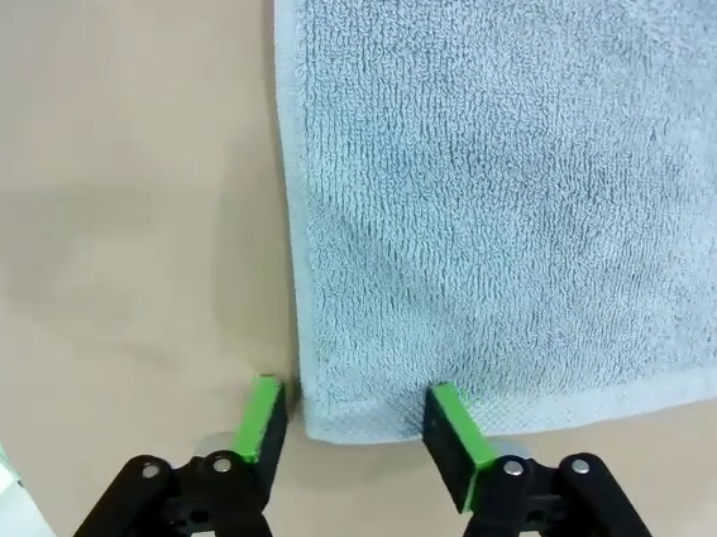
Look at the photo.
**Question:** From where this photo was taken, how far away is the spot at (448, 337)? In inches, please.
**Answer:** Roughly 5.5 in

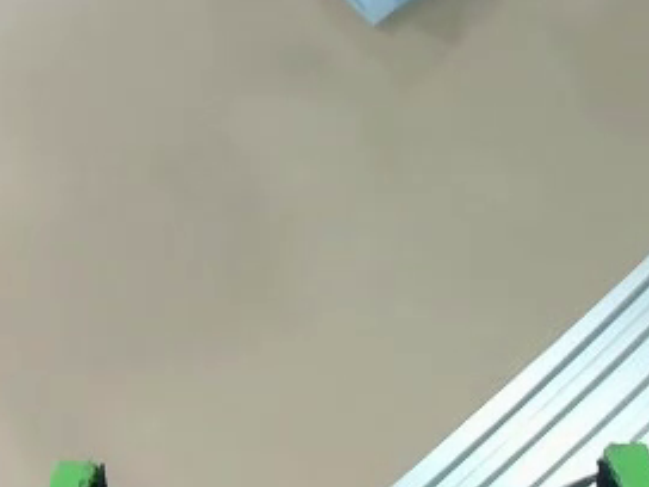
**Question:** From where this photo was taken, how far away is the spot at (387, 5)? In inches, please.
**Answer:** Roughly 20.9 in

